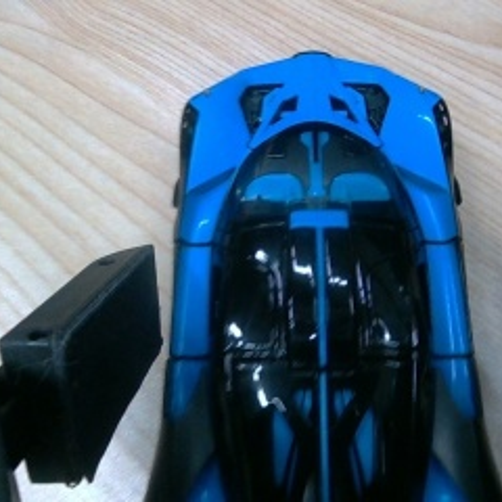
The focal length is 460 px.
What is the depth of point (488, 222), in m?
0.128
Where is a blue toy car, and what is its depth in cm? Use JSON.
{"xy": [321, 411], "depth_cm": 7.4}
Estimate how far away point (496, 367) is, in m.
0.113
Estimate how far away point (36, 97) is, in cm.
14.8
